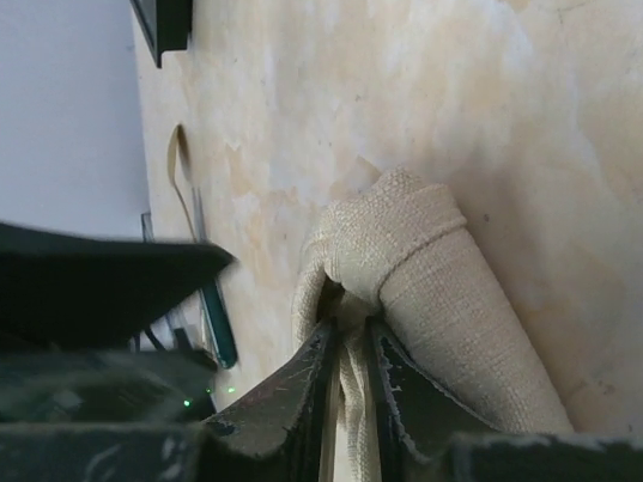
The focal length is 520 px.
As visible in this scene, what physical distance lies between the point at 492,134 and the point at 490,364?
4.8 centimetres

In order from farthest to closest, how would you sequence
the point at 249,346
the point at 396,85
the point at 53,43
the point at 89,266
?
the point at 53,43, the point at 249,346, the point at 89,266, the point at 396,85

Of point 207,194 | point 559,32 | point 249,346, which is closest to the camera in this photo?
point 559,32

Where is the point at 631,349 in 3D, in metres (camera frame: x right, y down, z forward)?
(0.054, 0.019, 0.084)

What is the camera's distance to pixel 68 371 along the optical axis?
0.440ft

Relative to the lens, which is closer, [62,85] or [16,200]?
[62,85]

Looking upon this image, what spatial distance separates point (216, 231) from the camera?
34.9 centimetres

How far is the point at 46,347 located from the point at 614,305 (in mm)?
182

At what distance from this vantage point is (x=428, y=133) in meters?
0.128

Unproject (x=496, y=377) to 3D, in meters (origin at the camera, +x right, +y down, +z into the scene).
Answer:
(0.034, 0.027, 0.099)

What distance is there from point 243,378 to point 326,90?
231 millimetres

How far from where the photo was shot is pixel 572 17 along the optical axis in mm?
86

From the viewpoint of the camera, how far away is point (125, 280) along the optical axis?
16.9cm

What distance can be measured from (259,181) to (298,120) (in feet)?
0.195

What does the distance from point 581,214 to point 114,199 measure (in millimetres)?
661

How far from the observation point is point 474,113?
0.365 feet

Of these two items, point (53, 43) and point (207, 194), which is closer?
point (207, 194)

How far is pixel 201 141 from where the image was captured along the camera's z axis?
13.55 inches

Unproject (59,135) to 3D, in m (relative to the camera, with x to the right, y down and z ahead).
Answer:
(-0.292, -0.118, 0.607)

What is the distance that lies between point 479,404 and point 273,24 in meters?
0.165

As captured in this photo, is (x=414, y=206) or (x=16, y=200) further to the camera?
(x=16, y=200)

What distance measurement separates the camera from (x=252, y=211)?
0.269 meters

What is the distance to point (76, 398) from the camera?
0.442 ft
